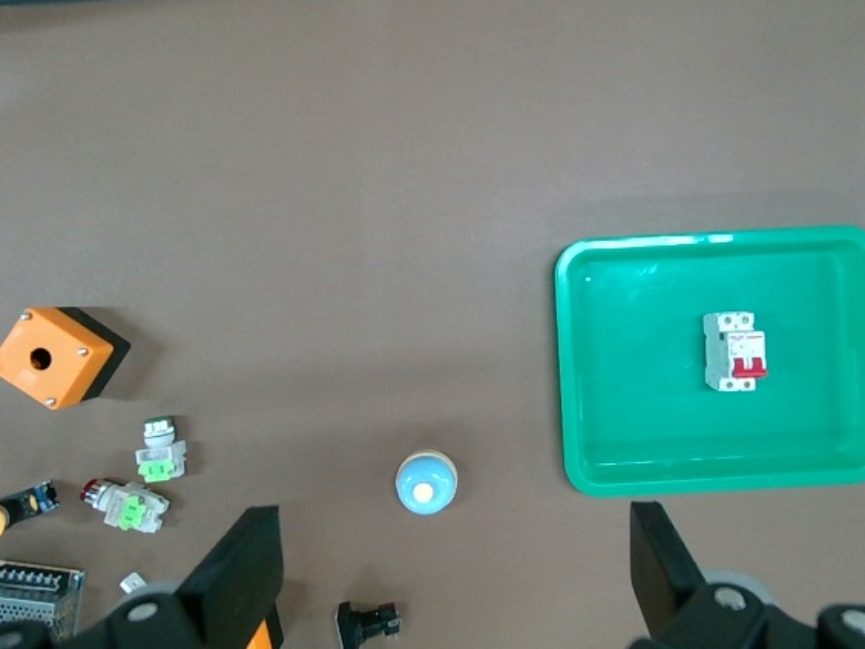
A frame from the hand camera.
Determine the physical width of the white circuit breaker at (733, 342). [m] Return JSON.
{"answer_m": 0.060}
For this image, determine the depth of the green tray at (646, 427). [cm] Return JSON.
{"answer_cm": 63.2}
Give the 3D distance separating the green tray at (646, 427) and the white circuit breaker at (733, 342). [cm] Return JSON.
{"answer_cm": 13.2}
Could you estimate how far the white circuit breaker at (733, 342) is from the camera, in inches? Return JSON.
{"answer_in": 22.4}
